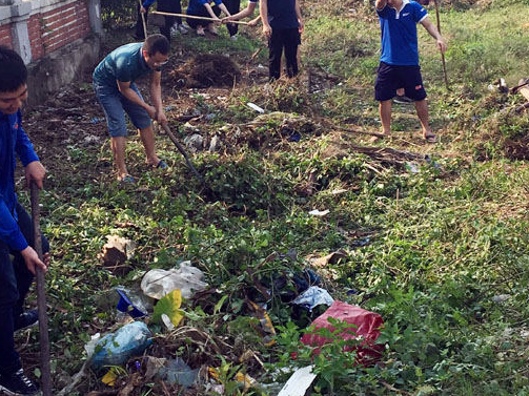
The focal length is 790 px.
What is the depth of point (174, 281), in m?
4.35
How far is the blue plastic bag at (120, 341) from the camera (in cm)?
374.4
